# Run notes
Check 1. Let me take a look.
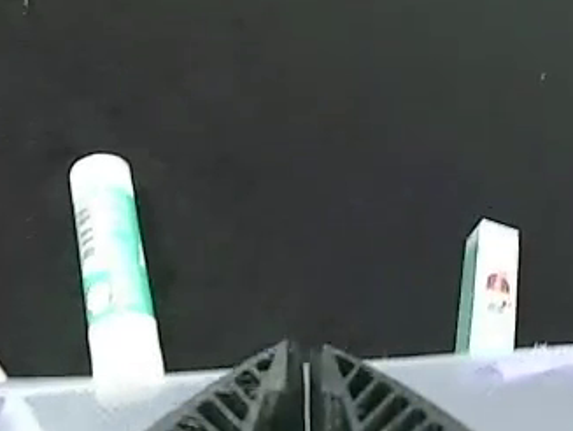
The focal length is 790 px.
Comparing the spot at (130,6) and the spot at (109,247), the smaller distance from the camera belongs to the spot at (109,247).
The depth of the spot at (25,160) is 27.7 cm.
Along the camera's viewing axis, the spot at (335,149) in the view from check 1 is 30.3 cm out.
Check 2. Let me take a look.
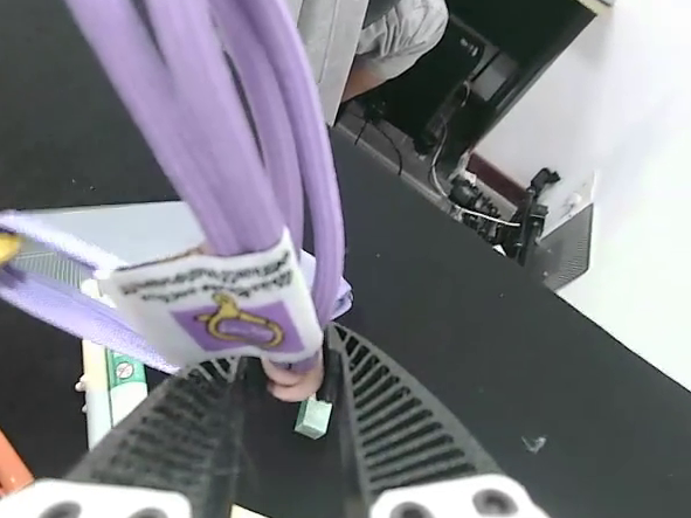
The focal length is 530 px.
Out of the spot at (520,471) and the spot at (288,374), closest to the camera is the spot at (288,374).
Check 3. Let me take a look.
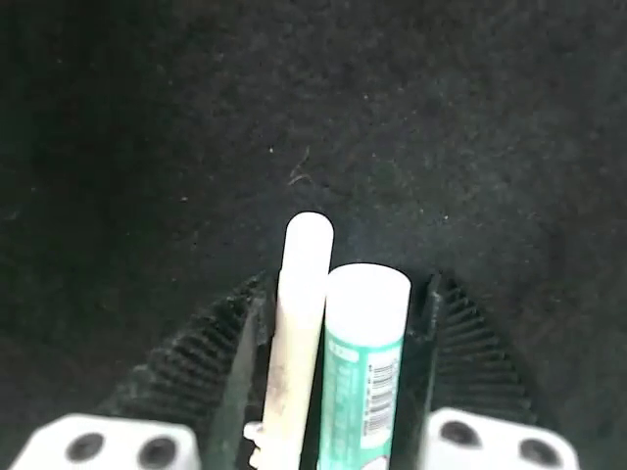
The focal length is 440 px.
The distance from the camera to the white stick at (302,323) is 12.0 cm.
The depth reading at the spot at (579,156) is 10.8 cm.
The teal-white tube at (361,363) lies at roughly 11.4 cm from the camera.
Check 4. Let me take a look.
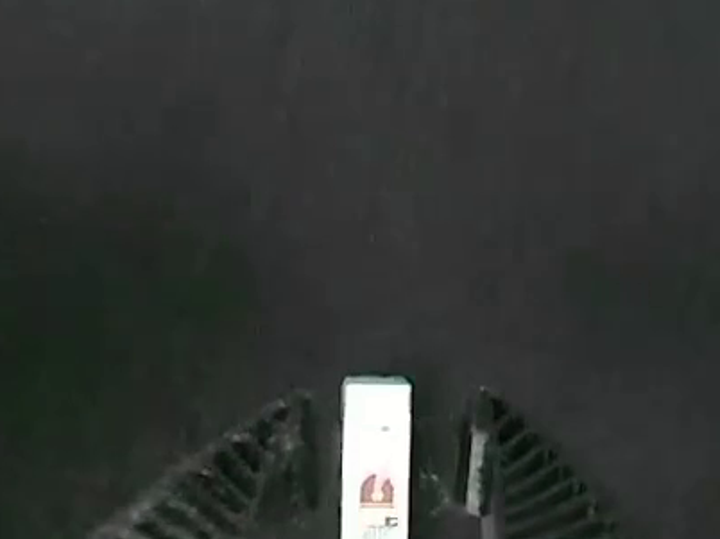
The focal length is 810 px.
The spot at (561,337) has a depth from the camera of 22.0 cm.
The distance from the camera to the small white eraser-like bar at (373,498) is 21.0 cm.
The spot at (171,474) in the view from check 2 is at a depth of 8.4 cm.
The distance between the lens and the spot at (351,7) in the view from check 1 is 34.2 cm.
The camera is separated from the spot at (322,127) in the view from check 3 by 10.4 cm.
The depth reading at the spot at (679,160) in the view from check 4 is 21.7 cm.
